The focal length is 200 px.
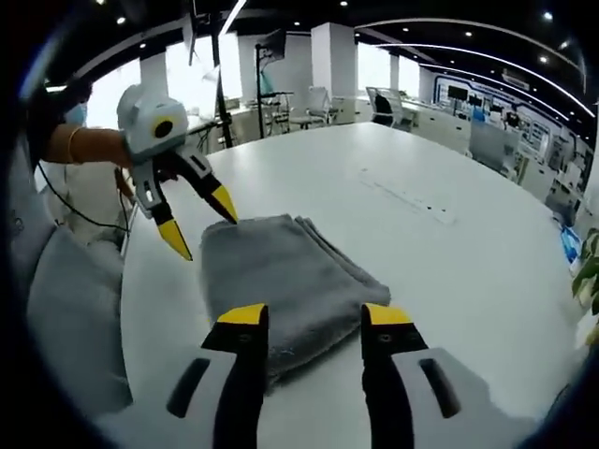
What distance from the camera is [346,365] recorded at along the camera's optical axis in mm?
155

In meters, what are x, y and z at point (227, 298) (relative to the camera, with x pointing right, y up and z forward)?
(-0.081, -0.080, 0.172)

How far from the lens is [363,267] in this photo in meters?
0.255

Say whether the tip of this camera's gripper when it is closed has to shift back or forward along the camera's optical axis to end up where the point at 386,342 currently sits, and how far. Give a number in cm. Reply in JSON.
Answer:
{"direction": "back", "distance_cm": 6.1}

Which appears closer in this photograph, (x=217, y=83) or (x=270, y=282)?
(x=270, y=282)

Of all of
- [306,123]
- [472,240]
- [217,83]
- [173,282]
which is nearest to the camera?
[173,282]

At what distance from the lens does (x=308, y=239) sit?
0.819ft

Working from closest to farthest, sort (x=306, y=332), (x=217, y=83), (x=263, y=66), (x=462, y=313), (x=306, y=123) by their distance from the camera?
1. (x=306, y=332)
2. (x=462, y=313)
3. (x=217, y=83)
4. (x=263, y=66)
5. (x=306, y=123)

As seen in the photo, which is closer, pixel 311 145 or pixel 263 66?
pixel 311 145

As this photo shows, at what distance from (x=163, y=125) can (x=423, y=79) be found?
25.767 ft

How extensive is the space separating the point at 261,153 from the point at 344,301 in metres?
0.577

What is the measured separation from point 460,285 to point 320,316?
21.1 centimetres

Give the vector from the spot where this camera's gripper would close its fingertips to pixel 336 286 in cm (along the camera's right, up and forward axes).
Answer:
(1.5, -1.3, 5.9)

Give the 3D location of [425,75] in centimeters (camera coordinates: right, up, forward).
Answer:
(409.5, 506.4, 474.0)

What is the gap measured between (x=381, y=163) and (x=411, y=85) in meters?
6.969

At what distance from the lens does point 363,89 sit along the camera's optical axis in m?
4.419

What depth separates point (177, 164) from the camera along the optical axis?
0.200 m

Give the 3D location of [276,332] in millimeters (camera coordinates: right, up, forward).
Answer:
(-27, -95, 143)

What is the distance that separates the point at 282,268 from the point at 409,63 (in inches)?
295.13

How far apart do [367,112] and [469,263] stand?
3.486 metres

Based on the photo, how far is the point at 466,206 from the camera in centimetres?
35.6

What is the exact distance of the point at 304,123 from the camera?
2.959 meters

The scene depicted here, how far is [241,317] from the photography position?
8.9cm

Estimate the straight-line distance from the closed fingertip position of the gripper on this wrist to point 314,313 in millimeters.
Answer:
43

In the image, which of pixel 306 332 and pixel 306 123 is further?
pixel 306 123

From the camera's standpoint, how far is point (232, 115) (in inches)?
74.11

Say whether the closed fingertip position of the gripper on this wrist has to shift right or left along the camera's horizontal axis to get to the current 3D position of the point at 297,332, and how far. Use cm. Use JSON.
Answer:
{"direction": "left", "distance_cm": 2.2}
